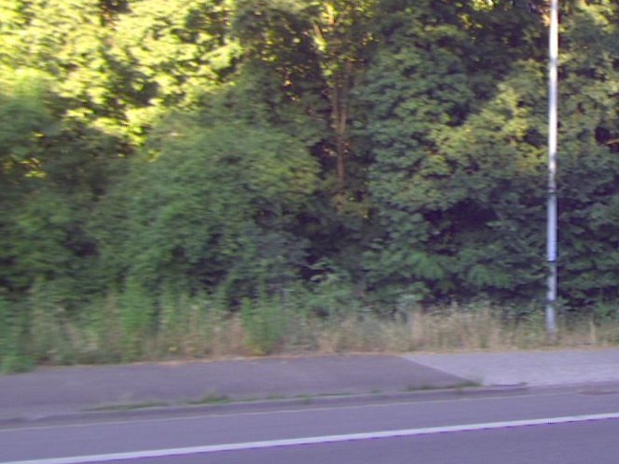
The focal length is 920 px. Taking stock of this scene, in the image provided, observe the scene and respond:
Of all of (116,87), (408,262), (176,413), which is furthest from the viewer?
(116,87)

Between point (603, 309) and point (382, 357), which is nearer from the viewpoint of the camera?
point (382, 357)

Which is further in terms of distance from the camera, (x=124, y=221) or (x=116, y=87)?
(x=116, y=87)

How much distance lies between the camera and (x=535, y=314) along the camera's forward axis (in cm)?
1576

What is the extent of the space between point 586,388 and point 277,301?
17.0 ft

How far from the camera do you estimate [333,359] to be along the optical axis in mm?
13234

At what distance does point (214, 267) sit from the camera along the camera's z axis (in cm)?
1634

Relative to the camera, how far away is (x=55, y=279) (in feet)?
50.2

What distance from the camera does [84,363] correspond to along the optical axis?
501 inches

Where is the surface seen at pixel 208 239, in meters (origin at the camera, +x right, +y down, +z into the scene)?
(-1.62, 0.13, 15.78)

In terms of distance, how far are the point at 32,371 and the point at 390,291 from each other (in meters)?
6.75

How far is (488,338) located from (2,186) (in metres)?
8.16

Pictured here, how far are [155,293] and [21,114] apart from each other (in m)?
3.32

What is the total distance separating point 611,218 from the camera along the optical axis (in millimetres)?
16610

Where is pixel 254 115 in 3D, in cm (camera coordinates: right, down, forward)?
(-100, -217, 1823)

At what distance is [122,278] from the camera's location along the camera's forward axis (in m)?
13.2

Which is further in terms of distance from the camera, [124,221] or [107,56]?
[107,56]

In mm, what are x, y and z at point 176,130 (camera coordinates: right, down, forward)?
(-2290, -1733, 17033)

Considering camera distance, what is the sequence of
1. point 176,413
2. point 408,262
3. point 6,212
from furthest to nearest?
point 408,262 > point 6,212 > point 176,413

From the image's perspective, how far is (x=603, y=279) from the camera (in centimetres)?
1703

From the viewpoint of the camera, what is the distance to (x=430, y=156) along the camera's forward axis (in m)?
17.0

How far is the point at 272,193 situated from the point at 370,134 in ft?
14.6

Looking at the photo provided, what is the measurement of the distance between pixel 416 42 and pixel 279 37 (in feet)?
18.7
